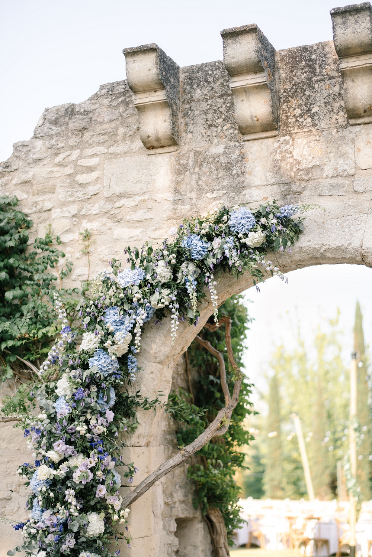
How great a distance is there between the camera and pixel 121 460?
9.35 ft

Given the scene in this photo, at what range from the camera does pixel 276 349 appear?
711 inches

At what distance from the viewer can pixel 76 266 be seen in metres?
3.26

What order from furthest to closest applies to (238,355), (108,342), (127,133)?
(238,355) > (127,133) > (108,342)

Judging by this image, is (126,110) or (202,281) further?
(126,110)

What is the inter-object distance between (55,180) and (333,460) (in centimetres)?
1412

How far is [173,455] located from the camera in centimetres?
368

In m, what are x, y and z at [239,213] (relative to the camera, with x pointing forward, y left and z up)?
(2.79, -0.26, 0.32)

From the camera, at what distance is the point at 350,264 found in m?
2.84

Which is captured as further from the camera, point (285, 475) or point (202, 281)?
point (285, 475)

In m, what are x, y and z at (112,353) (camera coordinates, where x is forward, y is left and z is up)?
(2.78, 0.36, -0.37)

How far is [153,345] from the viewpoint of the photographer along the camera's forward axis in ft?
9.53

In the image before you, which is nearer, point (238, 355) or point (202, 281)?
point (202, 281)

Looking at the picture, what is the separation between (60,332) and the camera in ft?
9.68

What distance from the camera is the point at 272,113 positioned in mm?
2904

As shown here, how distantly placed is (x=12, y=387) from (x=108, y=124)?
162 centimetres

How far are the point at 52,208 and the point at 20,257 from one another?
1.13 ft

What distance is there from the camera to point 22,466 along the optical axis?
280cm

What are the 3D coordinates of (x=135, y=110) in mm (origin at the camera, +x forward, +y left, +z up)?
(3316, 294, 978)

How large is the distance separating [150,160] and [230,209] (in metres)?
0.60

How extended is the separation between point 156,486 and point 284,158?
1.94 m

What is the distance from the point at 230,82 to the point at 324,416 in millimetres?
14970

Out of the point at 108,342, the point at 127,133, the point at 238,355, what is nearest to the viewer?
the point at 108,342
